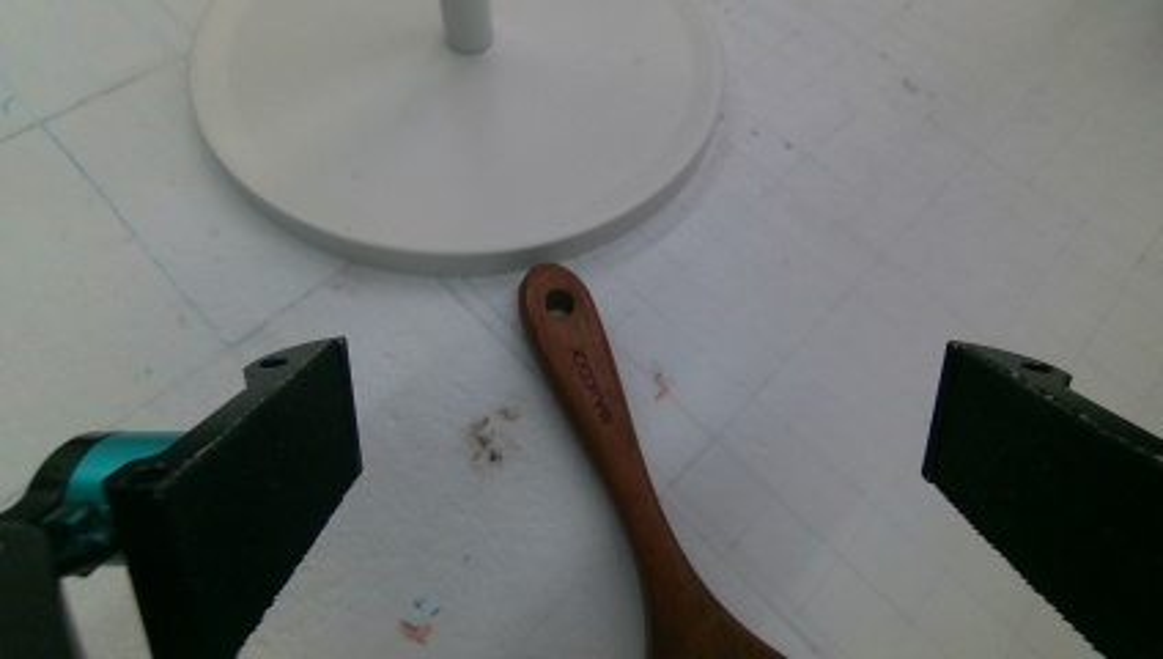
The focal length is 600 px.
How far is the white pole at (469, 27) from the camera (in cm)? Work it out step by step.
Actual span ~ 1.7 cm
Opposite edges: (445, 27), (489, 27)
Span in the image = 489 - 445 = 44 px
Depth = focal length * actual span / span in the image = 600 * 1.7 / 44 = 23.2 cm
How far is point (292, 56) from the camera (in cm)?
22.5
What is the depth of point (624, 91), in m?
0.232
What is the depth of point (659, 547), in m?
0.154
